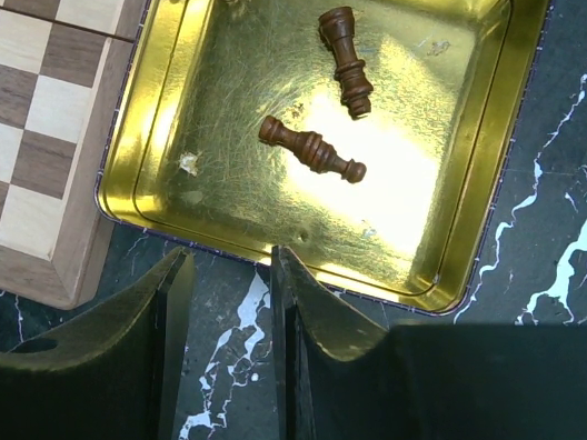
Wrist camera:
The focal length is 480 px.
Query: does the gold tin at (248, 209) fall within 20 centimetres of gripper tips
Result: yes
